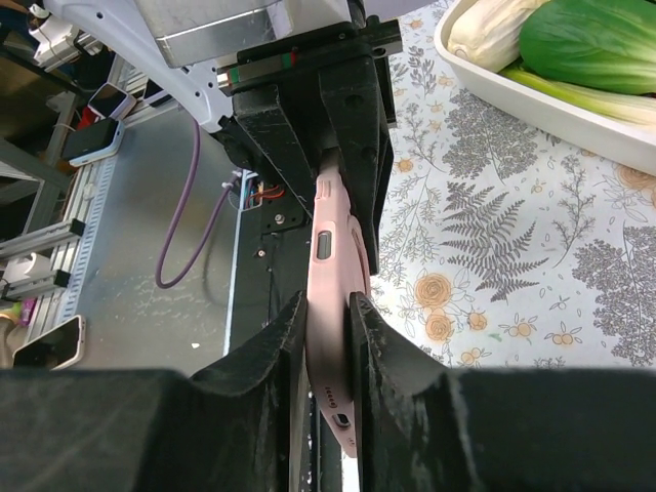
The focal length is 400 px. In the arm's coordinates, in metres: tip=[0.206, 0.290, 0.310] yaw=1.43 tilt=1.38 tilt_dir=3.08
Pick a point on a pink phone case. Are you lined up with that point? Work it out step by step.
Pink phone case: at (338, 274)
Where the gripper would land if it went straight down: (327, 302)
Offset right in the picture: about 0.007 m
Offset up in the picture: about 0.008 m
Picture right, in the arm's axes = (cos(yaw), sin(yaw)) = (cos(1.43), sin(1.43)) = (0.140, 0.990)
Picture up, in the arm's axes = (-sin(yaw), cos(yaw)) = (-0.990, 0.140)
Move = offset right * picture right + offset up * picture up = 0.007 * (0.140, 0.990) + 0.008 * (-0.990, 0.140) = (-0.007, 0.008) m
Goal = tip + move = (0.206, 0.290) + (-0.007, 0.008) = (0.199, 0.298) m
Length of the move = sqrt((-0.007)^2 + 0.008^2) = 0.011 m
Lined up (within 0.02 m)? 0.011 < 0.02, so yes
